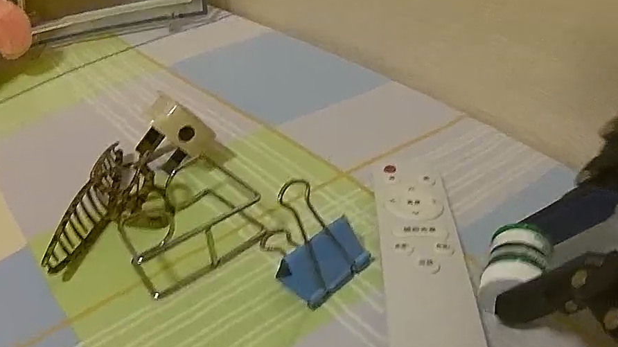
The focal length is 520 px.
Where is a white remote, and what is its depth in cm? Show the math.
Pixel: (428, 268)
Edges: (382, 273), (467, 265)
Size in pixels = √((467 − 382)² + (273 − 265)²) = 85 px
True size ≈ 3.9 cm
Depth = focal length × true size ÷ size in pixels = 520 × 3.9 ÷ 85 = 23.9 cm
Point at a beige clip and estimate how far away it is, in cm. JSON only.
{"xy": [184, 133], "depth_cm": 27.9}
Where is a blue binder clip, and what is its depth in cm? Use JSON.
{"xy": [324, 265], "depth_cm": 23.3}
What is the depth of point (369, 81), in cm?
39.0
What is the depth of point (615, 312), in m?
0.159
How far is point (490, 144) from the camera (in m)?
0.333
